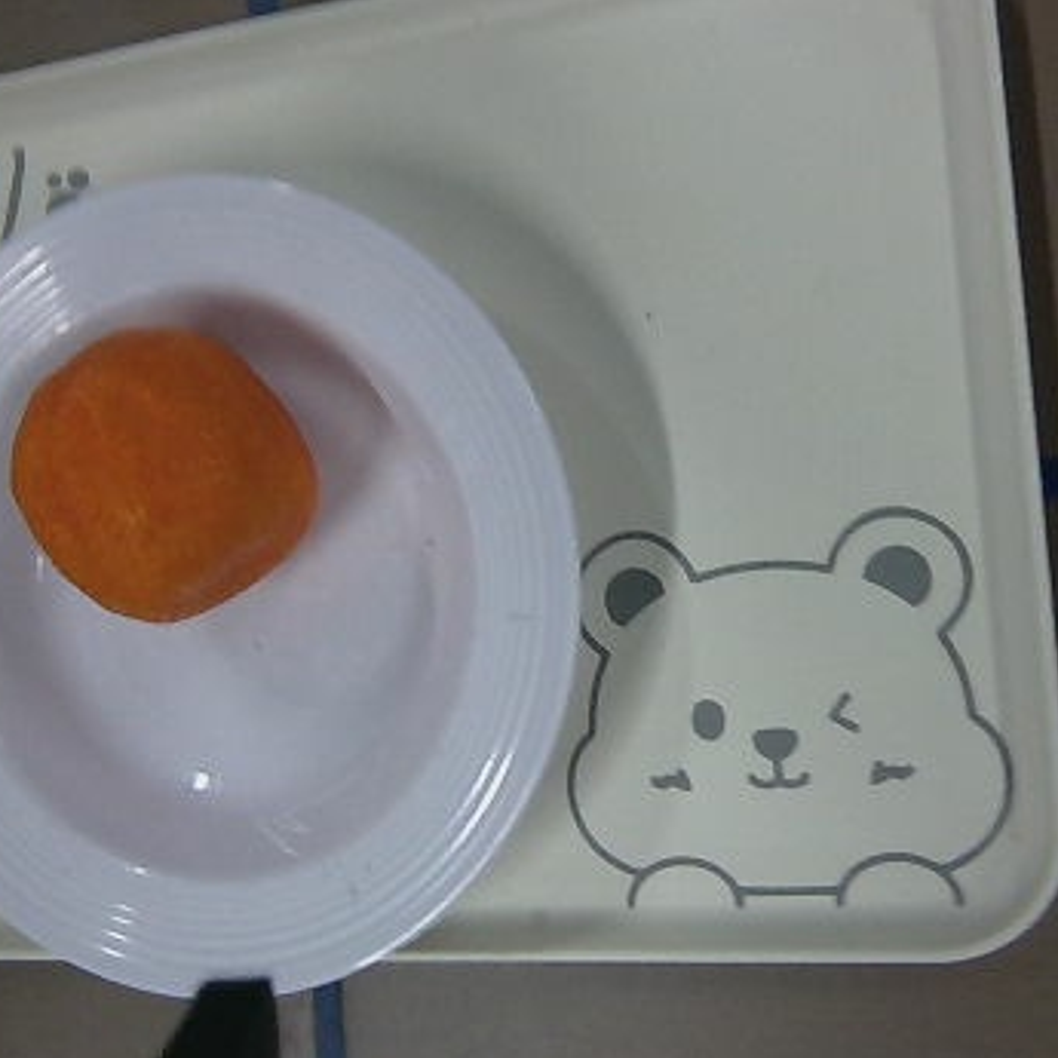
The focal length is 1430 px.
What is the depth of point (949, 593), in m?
0.35
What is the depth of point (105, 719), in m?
0.43
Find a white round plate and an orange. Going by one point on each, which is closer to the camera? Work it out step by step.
White round plate: pixel (256, 789), depth ≈ 41.2 cm
Orange: pixel (167, 483), depth ≈ 35.4 cm
Comparison: 35.4 < 41.2
Closer to the camera: orange
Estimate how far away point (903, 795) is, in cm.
35.8
